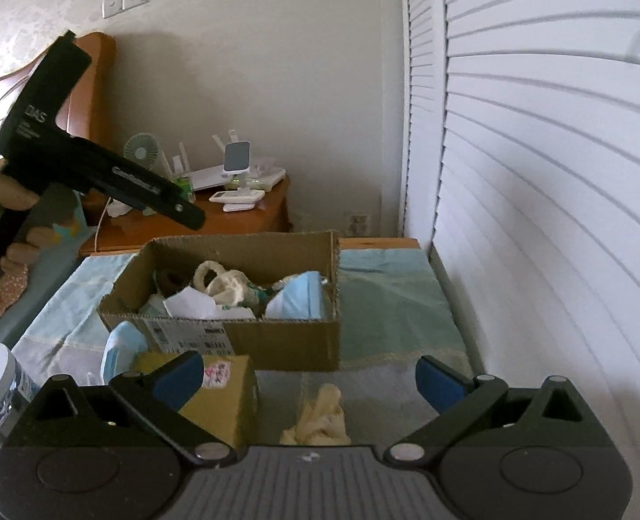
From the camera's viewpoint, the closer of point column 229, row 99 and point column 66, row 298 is point column 66, row 298.
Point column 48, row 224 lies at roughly 16.8 cm from the camera.
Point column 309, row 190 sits 98.8 cm from the camera.
